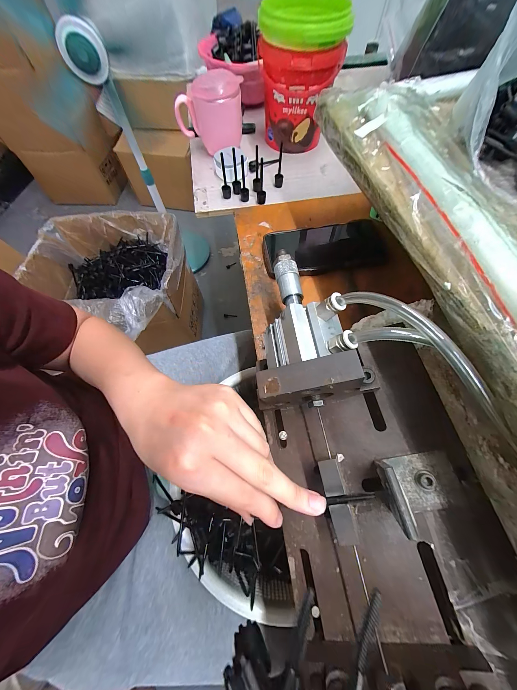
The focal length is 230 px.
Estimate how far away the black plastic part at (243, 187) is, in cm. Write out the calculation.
Edges: (243, 155), (243, 202)
True size: about 7.5 cm
Size in pixels = 202 - 155 = 47 px
Depth = focal length * true size / size in pixels = 230 * 7.5 / 47 = 36.7 cm
